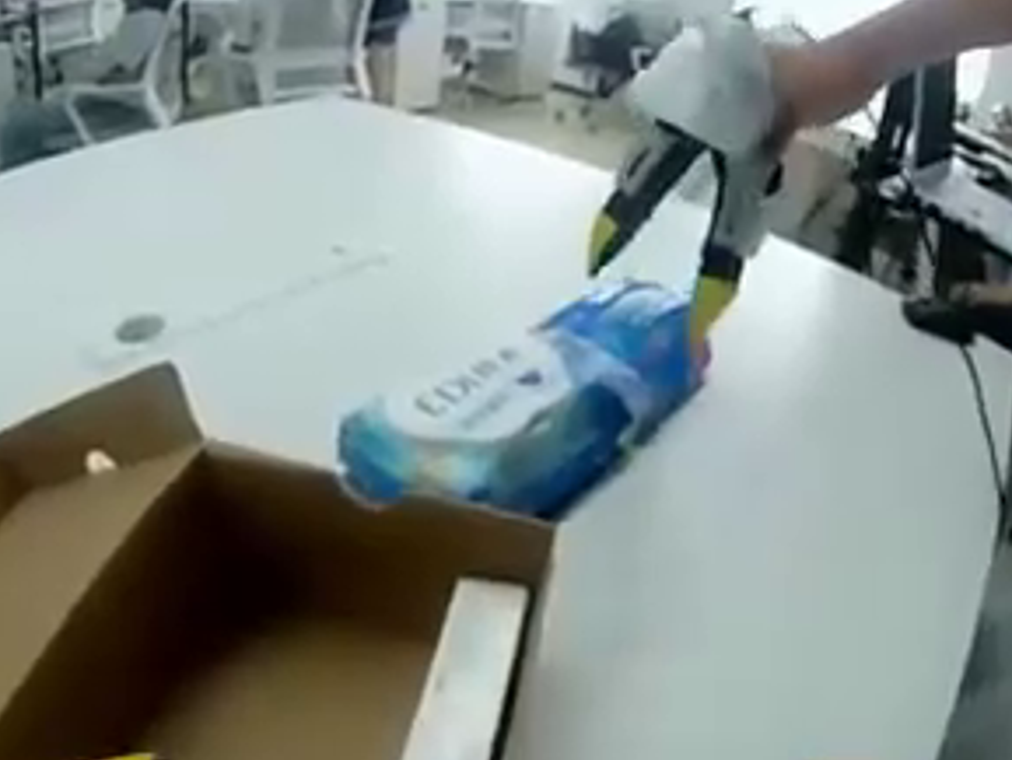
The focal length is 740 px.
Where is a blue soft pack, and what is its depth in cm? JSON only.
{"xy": [537, 422], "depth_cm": 37.7}
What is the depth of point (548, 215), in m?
0.804
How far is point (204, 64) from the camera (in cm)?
304.5
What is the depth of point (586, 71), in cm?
437.0
